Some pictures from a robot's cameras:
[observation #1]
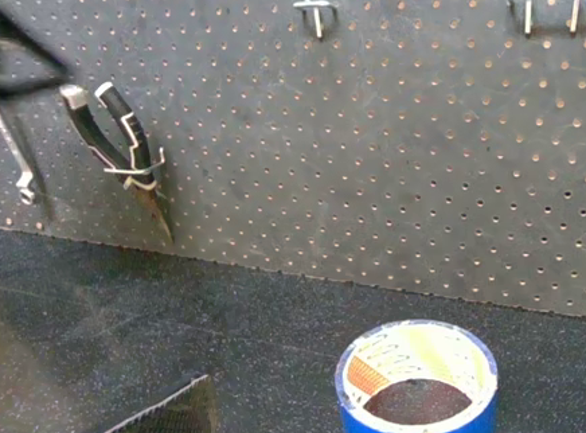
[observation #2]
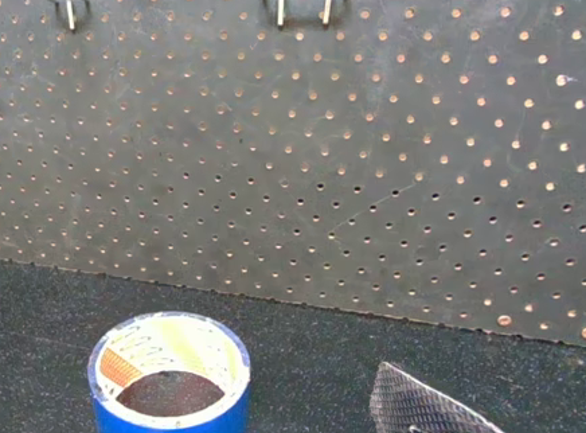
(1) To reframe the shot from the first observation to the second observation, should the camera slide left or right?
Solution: right
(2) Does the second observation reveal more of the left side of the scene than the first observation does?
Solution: no
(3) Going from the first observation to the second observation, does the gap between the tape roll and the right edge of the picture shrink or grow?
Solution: grow
